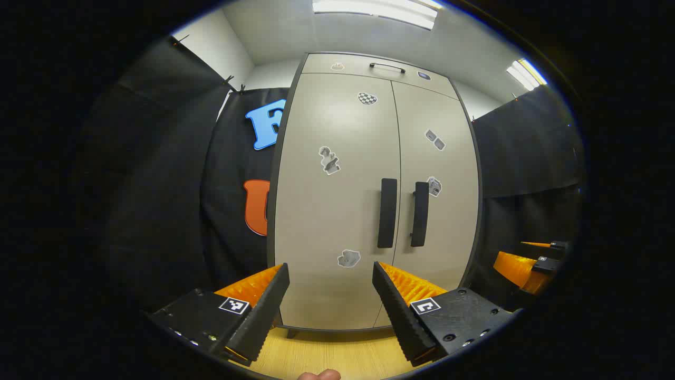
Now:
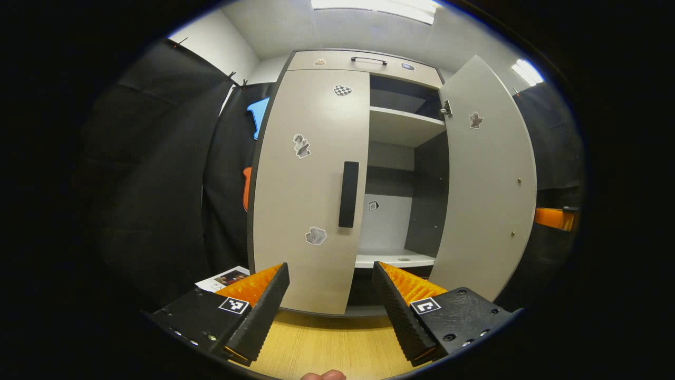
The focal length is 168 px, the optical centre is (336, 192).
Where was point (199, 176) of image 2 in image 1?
[196, 189]
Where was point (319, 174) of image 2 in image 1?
[351, 192]
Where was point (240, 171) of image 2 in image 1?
[241, 184]
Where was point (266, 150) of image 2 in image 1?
[286, 164]
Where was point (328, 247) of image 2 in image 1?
[363, 270]
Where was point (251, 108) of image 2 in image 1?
[250, 115]
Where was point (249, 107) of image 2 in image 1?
[247, 115]
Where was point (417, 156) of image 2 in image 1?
hidden
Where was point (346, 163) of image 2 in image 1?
[383, 181]
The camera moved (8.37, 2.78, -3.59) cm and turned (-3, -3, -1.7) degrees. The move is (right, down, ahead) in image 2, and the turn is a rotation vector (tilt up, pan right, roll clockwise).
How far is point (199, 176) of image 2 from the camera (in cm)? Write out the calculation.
Same point in image 1: (196, 189)
Lens distortion: too large to triangulate
Estimated depth ≈ 66.8 cm
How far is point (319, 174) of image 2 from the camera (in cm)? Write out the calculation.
Same point in image 1: (351, 192)
Lens distortion: small
Corrected for the turn = (351, 192) rotated by (3, 3, 1.7) degrees = (360, 184)
Shift in x = 360 - 319 = 41 px
Pixels from centre = 360 - 336 = 24 px
Depth = (focal length * move right - pixels from centre * move ahead) / shift = (168 * 8.37 - 24 * (-3.59)) / 41 = (1406.16 - (-86.16)) / 41 = 1492.32 / 41 = 36.4 cm
